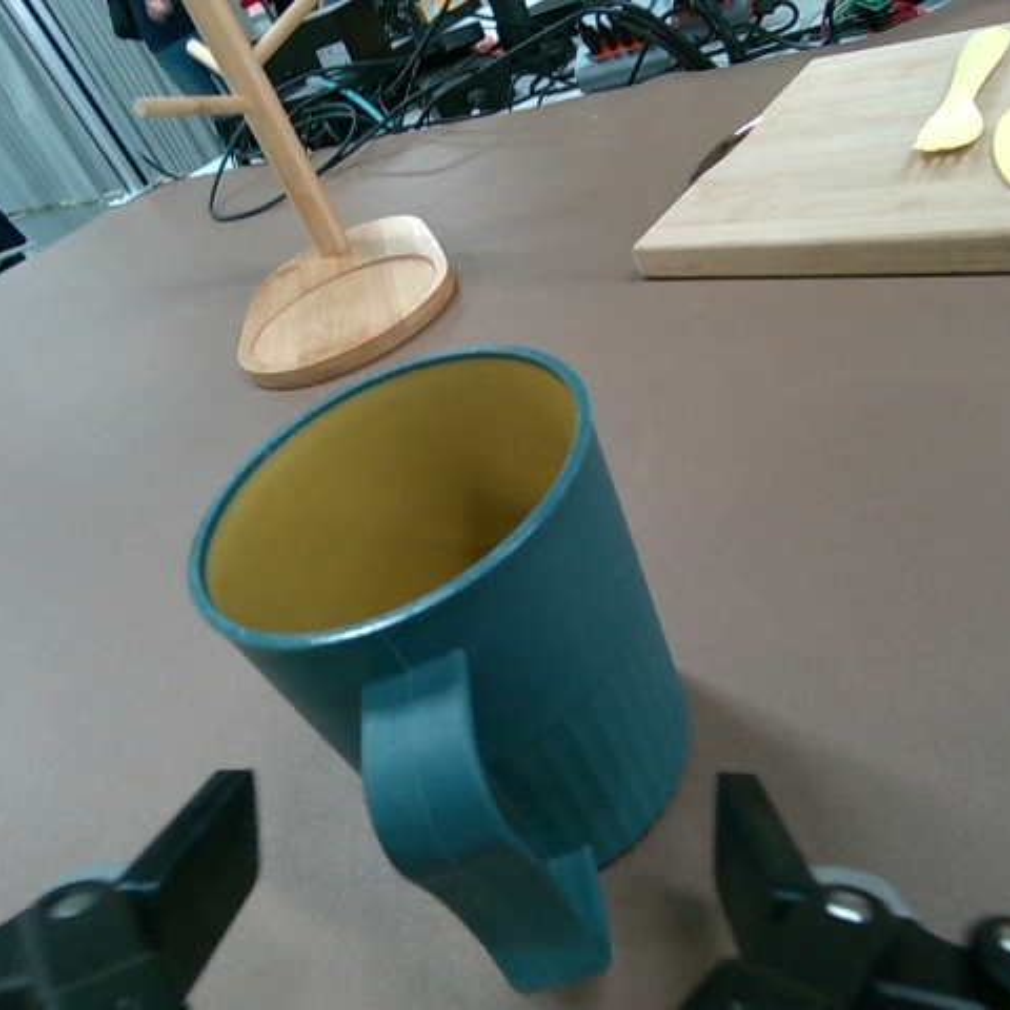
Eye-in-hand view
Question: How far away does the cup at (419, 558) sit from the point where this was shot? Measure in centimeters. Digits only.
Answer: 20.7

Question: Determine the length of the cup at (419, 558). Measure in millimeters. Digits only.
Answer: 121

